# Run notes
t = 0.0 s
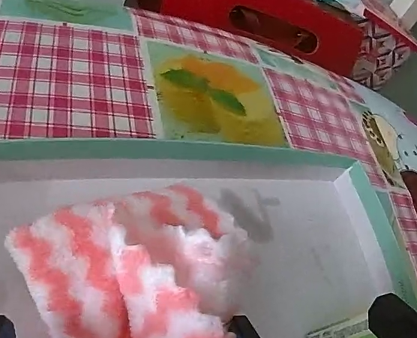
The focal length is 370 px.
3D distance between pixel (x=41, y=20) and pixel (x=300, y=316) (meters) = 0.28
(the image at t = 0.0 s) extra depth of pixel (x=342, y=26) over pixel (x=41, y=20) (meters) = 0.25
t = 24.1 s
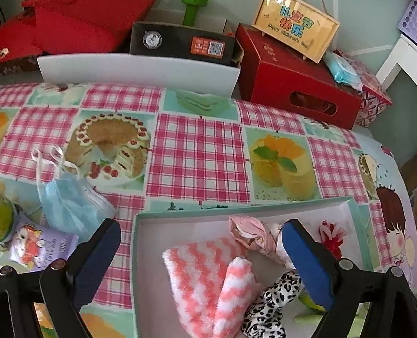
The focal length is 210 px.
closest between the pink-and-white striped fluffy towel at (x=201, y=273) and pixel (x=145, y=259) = pink-and-white striped fluffy towel at (x=201, y=273)
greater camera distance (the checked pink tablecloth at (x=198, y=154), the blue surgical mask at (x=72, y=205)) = checked pink tablecloth
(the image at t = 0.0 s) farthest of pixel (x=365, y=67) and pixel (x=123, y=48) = pixel (x=365, y=67)
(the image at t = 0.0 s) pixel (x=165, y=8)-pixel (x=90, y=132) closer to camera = pixel (x=90, y=132)
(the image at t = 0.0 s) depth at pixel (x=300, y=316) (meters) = 0.21
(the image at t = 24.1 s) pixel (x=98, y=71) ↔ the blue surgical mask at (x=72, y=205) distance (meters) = 0.26
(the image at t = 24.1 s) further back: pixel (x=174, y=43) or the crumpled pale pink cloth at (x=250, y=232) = pixel (x=174, y=43)
